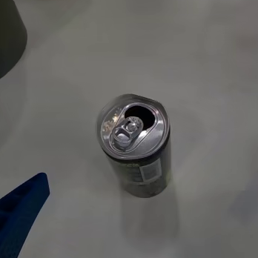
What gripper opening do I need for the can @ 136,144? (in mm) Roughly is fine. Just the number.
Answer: 50
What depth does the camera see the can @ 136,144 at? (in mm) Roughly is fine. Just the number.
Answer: 202
